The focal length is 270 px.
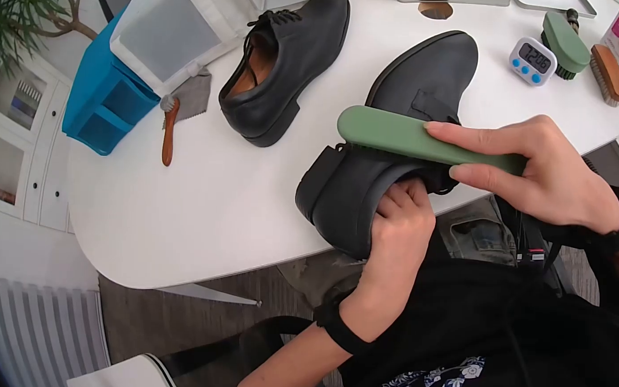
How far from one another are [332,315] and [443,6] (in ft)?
1.644

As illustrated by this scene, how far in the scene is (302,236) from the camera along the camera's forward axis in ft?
1.117

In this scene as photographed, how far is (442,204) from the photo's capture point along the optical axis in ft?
0.938

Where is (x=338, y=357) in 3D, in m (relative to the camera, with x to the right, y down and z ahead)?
(0.021, 0.170, 0.247)

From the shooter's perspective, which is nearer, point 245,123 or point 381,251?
point 381,251

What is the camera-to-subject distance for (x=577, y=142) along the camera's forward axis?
0.233 metres

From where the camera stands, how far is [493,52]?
0.983 ft

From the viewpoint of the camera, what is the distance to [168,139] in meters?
0.462

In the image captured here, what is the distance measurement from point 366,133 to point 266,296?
1071mm

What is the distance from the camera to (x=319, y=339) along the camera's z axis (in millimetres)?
253

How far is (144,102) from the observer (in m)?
0.494

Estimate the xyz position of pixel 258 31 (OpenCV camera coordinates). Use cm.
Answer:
(-7.6, -20.5, 30.7)

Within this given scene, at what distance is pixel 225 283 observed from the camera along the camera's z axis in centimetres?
116.7

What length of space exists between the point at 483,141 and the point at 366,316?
0.191m

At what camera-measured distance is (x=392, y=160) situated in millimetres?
233

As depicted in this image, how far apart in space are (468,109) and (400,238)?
0.671 ft

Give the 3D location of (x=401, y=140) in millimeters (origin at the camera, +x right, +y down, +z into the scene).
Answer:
(71, -41, 201)

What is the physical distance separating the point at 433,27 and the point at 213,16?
0.371m

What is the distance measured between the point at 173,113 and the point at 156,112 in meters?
0.072
